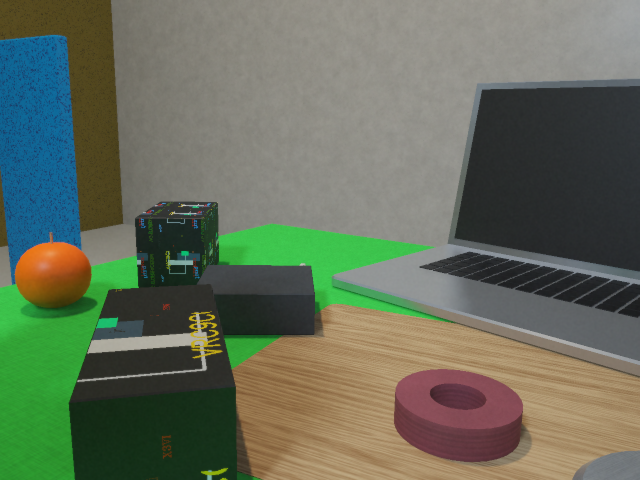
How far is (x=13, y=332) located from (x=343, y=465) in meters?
0.314

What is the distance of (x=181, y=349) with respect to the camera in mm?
286

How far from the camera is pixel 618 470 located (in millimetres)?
234

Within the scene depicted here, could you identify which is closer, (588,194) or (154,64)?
(588,194)

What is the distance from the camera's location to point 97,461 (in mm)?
241

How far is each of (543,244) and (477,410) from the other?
1.369 ft

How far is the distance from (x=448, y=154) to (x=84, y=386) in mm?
2995

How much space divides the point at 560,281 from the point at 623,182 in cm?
13.9

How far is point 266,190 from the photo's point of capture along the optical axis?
3.720m

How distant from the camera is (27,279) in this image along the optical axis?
0.492m

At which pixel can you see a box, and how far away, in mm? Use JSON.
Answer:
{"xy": [155, 390], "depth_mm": 243}

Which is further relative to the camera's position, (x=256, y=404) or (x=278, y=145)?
(x=278, y=145)

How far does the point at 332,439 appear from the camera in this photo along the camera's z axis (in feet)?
1.037

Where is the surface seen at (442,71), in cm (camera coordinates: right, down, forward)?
(65.1, -89.6, 302.1)

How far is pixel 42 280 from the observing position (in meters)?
0.491

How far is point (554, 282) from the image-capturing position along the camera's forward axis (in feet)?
1.938

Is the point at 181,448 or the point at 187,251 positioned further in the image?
the point at 187,251

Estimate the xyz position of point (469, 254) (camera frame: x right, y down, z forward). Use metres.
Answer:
(0.185, 0.018, 0.703)
